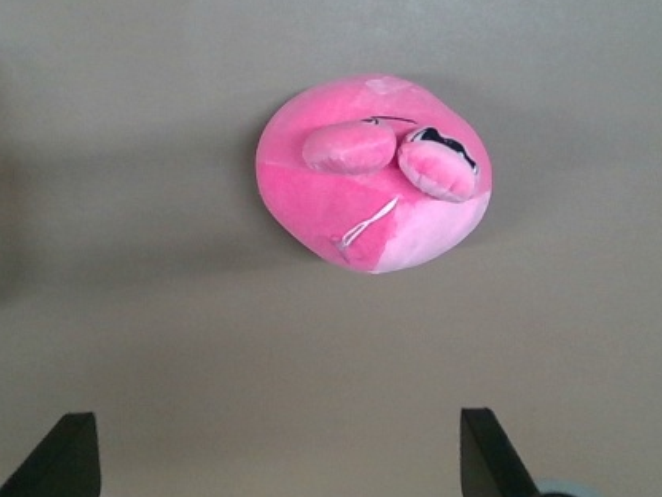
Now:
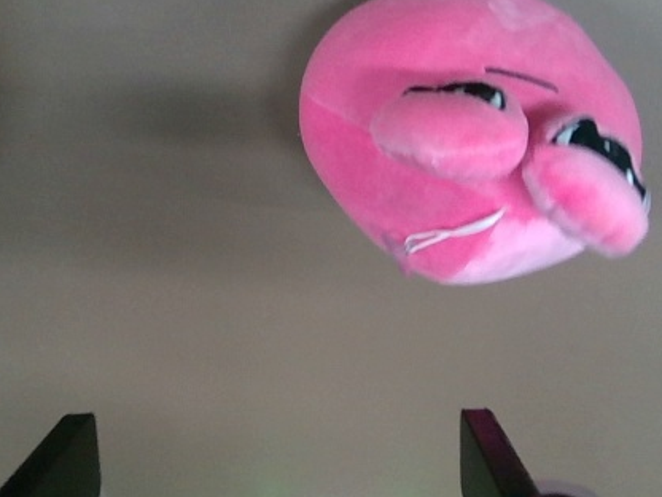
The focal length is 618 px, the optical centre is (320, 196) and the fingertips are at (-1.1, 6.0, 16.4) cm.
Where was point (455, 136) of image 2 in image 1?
[350, 139]
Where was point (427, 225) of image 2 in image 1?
[353, 222]
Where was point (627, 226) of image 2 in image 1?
[462, 177]
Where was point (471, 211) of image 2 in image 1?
[378, 203]
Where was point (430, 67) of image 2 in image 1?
[335, 121]
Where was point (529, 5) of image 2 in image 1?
[392, 81]
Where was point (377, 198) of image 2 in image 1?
[318, 213]
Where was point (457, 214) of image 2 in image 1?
[370, 208]
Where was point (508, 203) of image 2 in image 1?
[399, 192]
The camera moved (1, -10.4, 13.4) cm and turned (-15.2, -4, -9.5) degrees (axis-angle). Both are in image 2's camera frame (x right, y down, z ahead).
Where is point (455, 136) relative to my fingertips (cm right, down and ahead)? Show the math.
Match in image 1: (350, 139)
Lens distortion: small
Corrected for the turn = (350, 139) rotated by (15.2, 4, 9.5) degrees = (421, -25)
Disparity in y = -25 - 136 = -161 px
Pixels from centre = -25 - 196 = -221 px
Depth = (focal length * move down - pixels from centre * move ahead) / disparity = (618 * (-10.4) - (-221) * 13.4) / (-161) = (-6427.2 - (-2961.4)) / (-161) = -3465.8 / (-161) = 21.5 cm
Right of the camera = (x - centre x) * depth / focal length = (455 - 320) * 21.5 / 618 = 4.7 cm
Down from the camera = (y - centre y) * depth / focal length = (136 - 196) * 21.5 / 618 = -2.1 cm
Offset = (right, down, depth) - fingertips = (4.7, -2.1, 21.5) - (-1.1, 6.0, 16.4) = (5.8, -8.1, 5.1) cm
If I closed now, would that point be between the fingertips? no
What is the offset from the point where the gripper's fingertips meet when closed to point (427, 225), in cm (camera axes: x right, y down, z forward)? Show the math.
Match in image 1: (353, 222)
Lens distortion: small
Corrected for the turn = (353, 222) rotated by (15.2, 4, 9.5) degrees = (407, 65)
Disparity in y = 65 - 225 = -160 px
Pixels from centre = 65 - 196 = -131 px
Depth = (focal length * move down - pixels from centre * move ahead) / disparity = (618 * (-10.4) - (-131) * 13.4) / (-160) = (-6427.2 - (-1755.4)) / (-160) = -4671.8 / (-160) = 29.2 cm
Right of the camera = (x - centre x) * depth / focal length = (427 - 320) * 29.2 / 618 = 5.1 cm
Down from the camera = (y - centre y) * depth / focal length = (225 - 196) * 29.2 / 618 = 1.4 cm
Offset = (right, down, depth) - fingertips = (5.1, 1.4, 29.2) - (-1.1, 6.0, 16.4) = (6.2, -4.6, 12.8) cm
If I closed now, would that point be between the fingertips? no
